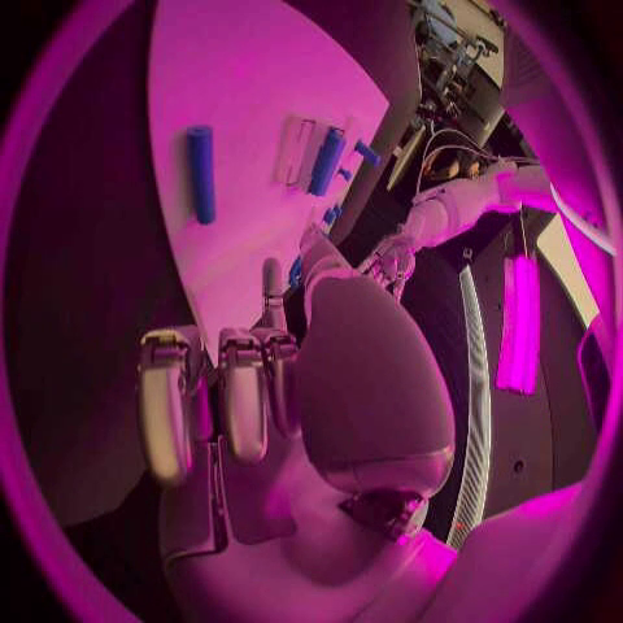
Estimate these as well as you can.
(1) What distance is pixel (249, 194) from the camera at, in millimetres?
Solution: It's roughly 135 millimetres from the lens.
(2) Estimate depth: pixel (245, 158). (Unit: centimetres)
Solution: Estimated at 11 centimetres.
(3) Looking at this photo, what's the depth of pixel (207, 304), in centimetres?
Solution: Estimated at 17 centimetres.
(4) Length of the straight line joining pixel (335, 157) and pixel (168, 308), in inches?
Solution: About 8 inches.
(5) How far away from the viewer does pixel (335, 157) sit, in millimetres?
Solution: Roughly 149 millimetres from the viewpoint.
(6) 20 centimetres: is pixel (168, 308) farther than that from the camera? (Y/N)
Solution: N
